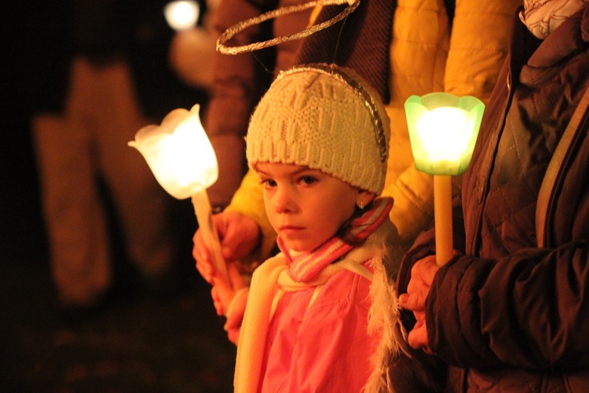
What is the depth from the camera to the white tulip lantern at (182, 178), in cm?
226.5
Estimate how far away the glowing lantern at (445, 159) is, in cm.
203.4
